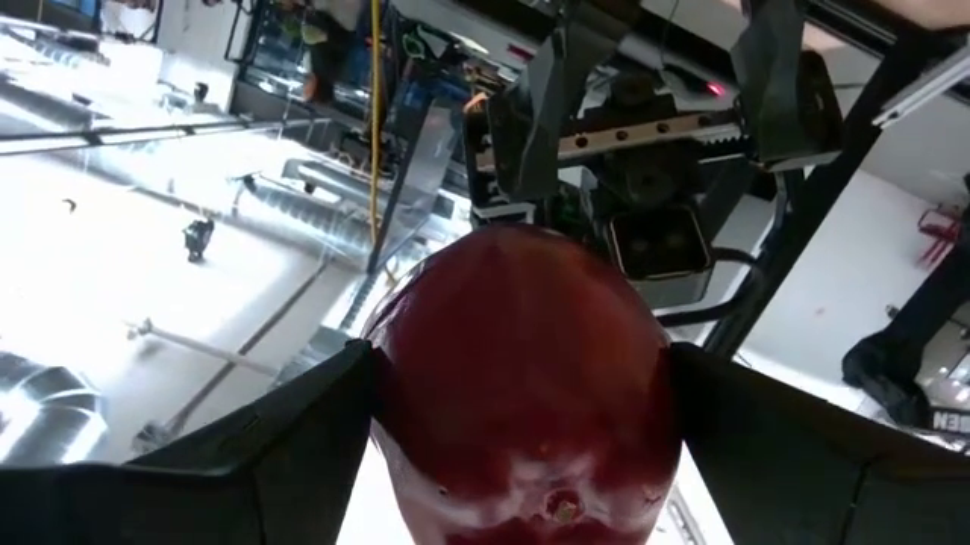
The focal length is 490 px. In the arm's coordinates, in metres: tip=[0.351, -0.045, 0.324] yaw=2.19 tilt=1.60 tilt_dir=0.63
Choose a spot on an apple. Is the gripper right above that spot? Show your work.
Apple: pixel (523, 380)
Spot straight below the gripper: (567, 287)
Offset right in the picture: about -0.005 m
Offset up in the picture: about 0.018 m (measured parallel to the ground, though from here the point appears below the landing spot)
Picture right, in the arm's axes = (cos(yaw), sin(yaw)) = (cos(2.19), sin(2.19)) = (-0.580, 0.814)
Picture up, in the arm's axes = (-sin(yaw), cos(yaw)) = (-0.814, -0.580)
Move = offset right * picture right + offset up * picture up = -0.005 * (-0.580, 0.814) + 0.018 * (-0.814, -0.580) = (-0.012, -0.015) m
Goal = tip + move = (0.351, -0.045) + (-0.012, -0.015) = (0.339, -0.060) m
Distance to move = sqrt((-0.012)^2 + (-0.015)^2) = 0.019 m
Lined up (within 0.02 m)? 0.019 < 0.02, so yes
